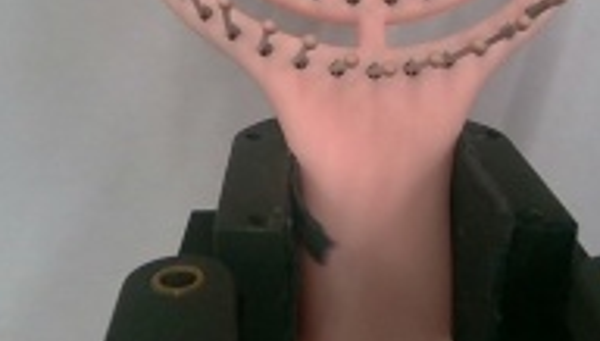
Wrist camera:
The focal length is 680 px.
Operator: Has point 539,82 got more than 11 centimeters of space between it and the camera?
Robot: yep
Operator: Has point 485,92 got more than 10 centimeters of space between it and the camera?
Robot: yep
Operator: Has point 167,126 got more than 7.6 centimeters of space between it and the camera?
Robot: yep
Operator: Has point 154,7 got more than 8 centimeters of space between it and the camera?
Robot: yep
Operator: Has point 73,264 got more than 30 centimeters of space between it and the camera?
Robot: nope
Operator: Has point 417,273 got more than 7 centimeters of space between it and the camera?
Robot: yep
